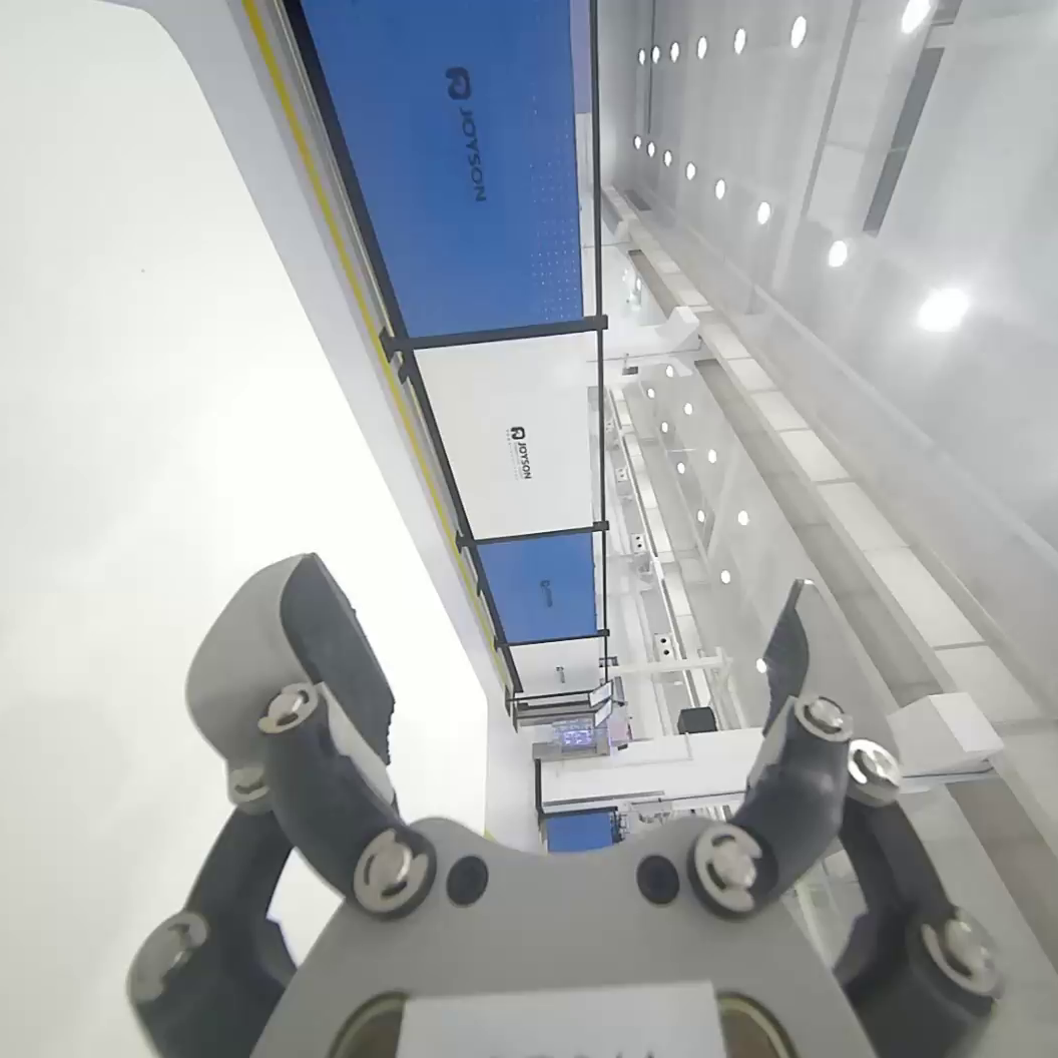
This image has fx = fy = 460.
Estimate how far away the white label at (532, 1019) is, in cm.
4.8
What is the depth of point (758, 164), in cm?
403.9
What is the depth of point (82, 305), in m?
0.208
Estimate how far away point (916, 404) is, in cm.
298.1
